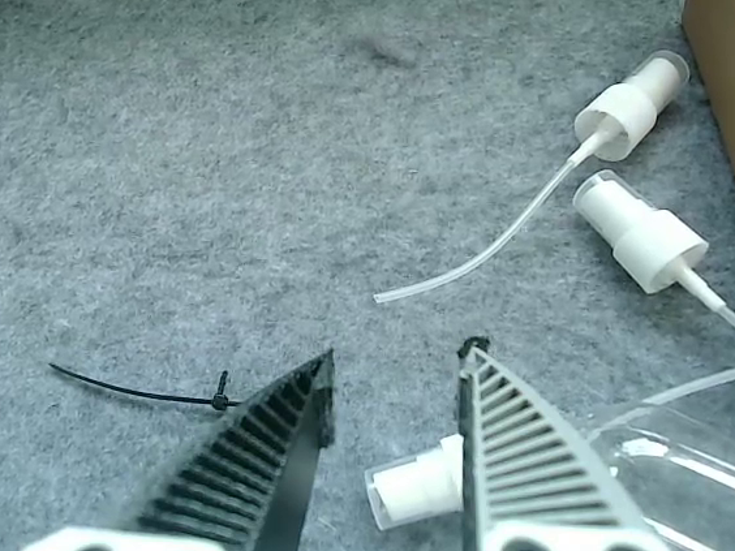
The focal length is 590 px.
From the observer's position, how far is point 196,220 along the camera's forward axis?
0.25 metres

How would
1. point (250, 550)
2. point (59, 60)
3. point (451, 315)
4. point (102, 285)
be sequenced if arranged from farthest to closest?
point (59, 60) → point (102, 285) → point (451, 315) → point (250, 550)

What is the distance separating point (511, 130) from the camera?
0.24 meters

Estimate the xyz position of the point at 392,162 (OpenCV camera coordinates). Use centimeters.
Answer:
(1.0, -4.7, 24.3)

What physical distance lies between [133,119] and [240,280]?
0.11 m

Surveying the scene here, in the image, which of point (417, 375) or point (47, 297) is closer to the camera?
point (417, 375)

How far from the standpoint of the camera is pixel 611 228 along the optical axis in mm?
197

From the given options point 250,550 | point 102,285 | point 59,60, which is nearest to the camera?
point 250,550

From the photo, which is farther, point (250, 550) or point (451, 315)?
point (451, 315)

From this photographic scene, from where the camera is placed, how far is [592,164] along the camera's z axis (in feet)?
0.74

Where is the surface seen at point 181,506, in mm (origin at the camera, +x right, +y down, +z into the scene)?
(-28, 35, 87)

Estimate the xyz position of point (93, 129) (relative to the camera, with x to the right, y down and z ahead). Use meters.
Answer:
(-0.133, -0.071, 0.283)

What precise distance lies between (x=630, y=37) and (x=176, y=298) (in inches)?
8.48

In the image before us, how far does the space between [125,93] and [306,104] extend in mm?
97

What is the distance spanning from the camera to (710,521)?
0.17 m

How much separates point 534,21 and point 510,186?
0.288 ft

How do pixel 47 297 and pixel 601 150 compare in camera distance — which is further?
pixel 47 297

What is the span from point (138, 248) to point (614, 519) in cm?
21.6

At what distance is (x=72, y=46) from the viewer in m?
0.32

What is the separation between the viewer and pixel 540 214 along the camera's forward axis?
220 millimetres

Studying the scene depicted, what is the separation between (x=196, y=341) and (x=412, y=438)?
90 millimetres

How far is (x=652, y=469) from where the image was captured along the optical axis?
0.18m

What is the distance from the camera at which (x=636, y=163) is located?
223mm
